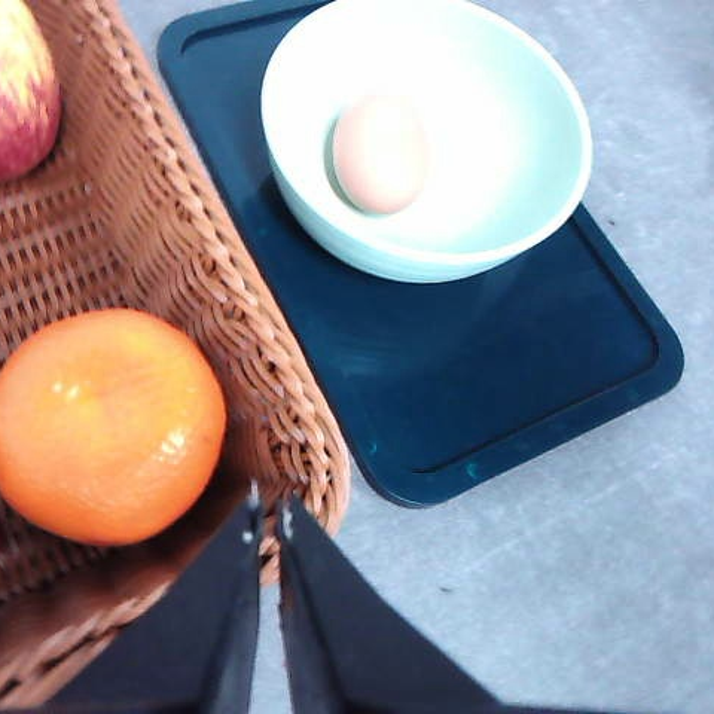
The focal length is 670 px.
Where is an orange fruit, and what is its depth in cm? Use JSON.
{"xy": [103, 417], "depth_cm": 20.3}
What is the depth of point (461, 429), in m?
0.291
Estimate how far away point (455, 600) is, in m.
0.267
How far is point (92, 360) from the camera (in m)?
0.210
